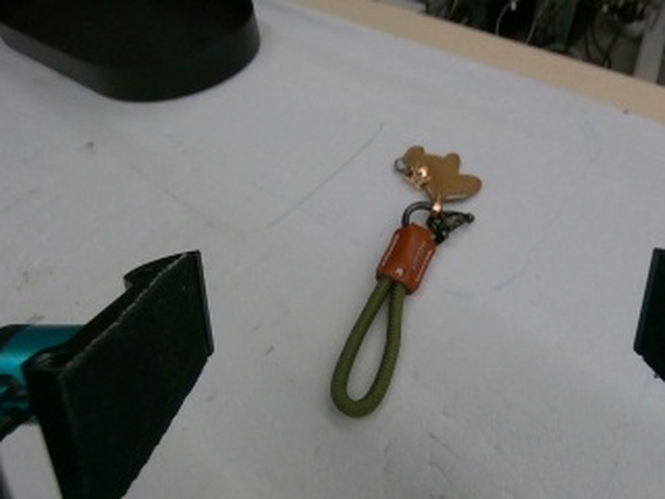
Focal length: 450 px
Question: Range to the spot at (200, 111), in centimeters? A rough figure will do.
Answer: It's 35cm away.

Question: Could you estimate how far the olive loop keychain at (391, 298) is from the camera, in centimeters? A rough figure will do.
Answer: It's roughly 22cm from the lens.

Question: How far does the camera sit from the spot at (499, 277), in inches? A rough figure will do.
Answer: Somewhere near 9in.

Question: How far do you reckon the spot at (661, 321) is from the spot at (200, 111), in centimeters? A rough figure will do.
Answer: Best guess: 34cm.

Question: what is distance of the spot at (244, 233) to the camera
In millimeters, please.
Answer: The camera is 268mm from the spot at (244, 233).

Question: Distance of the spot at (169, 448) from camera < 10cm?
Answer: no

